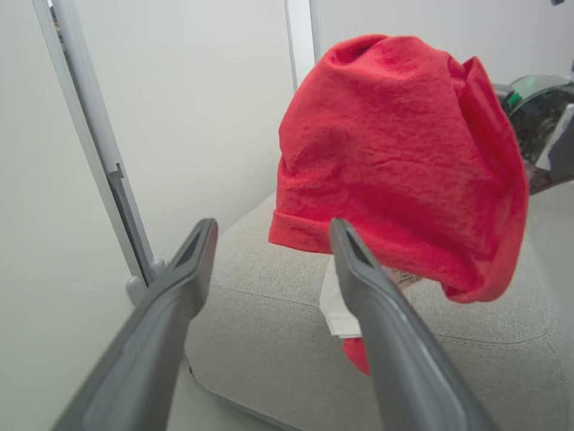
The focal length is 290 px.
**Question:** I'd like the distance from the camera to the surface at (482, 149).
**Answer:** 15.7 centimeters

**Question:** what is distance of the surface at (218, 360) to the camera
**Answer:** 47.6 centimeters

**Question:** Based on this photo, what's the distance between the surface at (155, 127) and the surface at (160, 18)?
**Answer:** 27.0 centimeters

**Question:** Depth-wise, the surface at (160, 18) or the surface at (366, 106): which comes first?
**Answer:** the surface at (366, 106)

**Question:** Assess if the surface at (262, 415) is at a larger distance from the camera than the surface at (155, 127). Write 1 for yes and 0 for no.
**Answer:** 0

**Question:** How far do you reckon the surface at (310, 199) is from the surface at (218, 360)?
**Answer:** 39.8 centimeters

